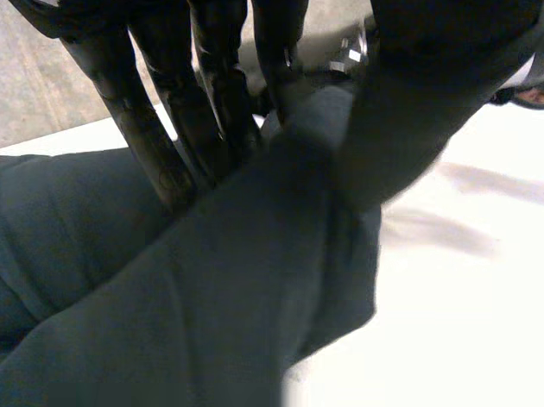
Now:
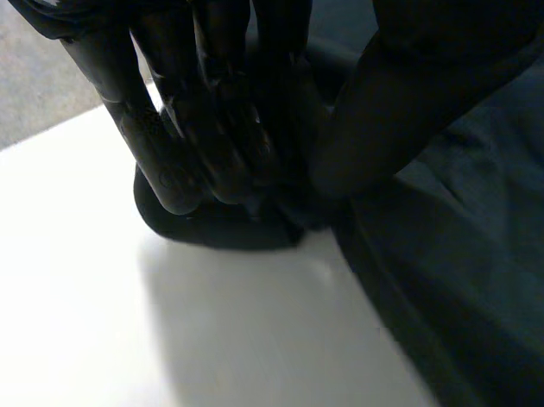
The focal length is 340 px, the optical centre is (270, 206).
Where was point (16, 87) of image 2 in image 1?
out of view
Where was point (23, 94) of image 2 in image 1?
out of view
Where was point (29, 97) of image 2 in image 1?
out of view
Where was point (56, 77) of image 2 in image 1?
out of view
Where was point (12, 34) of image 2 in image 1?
out of view
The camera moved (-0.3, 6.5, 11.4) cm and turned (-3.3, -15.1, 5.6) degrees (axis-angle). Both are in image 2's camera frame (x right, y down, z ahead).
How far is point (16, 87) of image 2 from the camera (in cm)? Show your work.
In image 1: out of view, so can't triangulate
Depth by eye ≈ 53.2 cm
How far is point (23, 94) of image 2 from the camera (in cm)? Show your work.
In image 1: out of view, so can't triangulate
Depth by eye ≈ 53.9 cm
